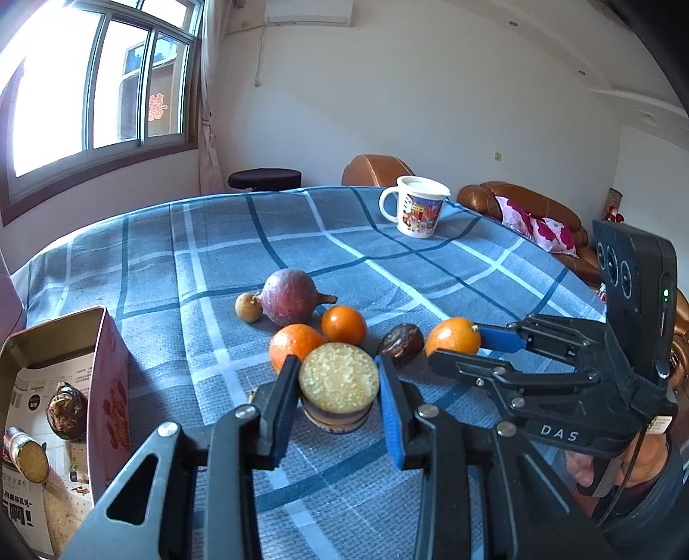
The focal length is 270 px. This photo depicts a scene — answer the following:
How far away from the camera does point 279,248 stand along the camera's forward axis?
359mm

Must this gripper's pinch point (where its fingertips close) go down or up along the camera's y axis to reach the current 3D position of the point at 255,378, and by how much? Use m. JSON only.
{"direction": "down", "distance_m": 0.026}

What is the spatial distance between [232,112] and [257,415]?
2.668 m

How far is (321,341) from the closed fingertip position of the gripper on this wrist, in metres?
0.036

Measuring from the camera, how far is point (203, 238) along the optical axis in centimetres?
33.1

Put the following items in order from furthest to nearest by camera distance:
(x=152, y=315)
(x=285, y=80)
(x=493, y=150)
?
(x=493, y=150), (x=285, y=80), (x=152, y=315)

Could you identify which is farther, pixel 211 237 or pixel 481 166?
pixel 481 166

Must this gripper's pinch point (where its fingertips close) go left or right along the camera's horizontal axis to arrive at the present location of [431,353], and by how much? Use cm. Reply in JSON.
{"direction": "right", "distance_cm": 5.9}

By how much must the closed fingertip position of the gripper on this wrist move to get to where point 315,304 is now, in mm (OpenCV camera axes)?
(-18, -27, 90)

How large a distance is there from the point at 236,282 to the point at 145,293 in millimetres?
114

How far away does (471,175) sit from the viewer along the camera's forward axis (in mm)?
2290

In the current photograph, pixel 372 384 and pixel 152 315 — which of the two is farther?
pixel 152 315

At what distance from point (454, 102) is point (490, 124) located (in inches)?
18.80

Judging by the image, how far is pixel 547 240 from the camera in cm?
179.2

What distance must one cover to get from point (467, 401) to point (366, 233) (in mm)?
327

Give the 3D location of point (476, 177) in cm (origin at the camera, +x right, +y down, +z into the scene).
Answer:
(147.5, -123.6, 229.7)

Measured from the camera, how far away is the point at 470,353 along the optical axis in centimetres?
15.2

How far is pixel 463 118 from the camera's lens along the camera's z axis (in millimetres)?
1947

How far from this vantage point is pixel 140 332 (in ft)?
0.644

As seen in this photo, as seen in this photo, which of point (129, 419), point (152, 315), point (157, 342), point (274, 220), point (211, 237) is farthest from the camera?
point (274, 220)

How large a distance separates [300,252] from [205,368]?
0.218 metres

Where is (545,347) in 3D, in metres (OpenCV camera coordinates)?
(0.150, 0.038, 0.143)

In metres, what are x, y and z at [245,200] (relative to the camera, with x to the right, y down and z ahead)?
(-0.147, -0.151, 0.385)

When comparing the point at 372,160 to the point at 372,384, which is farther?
the point at 372,160

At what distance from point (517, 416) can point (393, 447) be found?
0.066 meters

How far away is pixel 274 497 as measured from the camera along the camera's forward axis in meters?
0.109

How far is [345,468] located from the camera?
0.130 m
